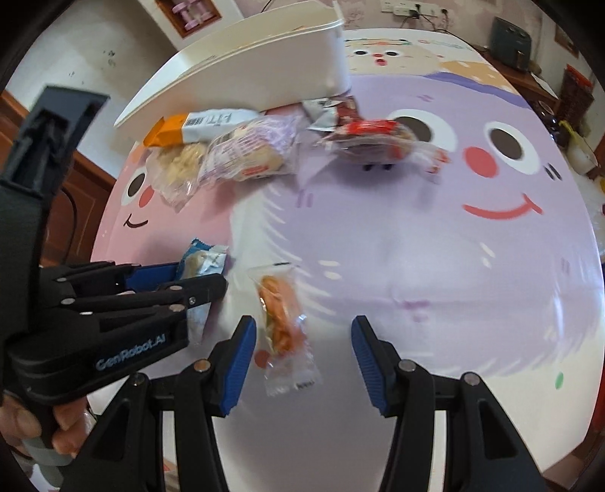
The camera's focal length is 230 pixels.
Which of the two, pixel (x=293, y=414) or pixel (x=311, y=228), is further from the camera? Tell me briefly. That would be pixel (x=311, y=228).
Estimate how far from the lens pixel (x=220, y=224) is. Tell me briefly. Somewhere near 0.181 m.
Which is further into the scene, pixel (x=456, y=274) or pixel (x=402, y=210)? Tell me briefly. Farther: pixel (x=402, y=210)
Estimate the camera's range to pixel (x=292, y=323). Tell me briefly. It's about 0.134 m away.
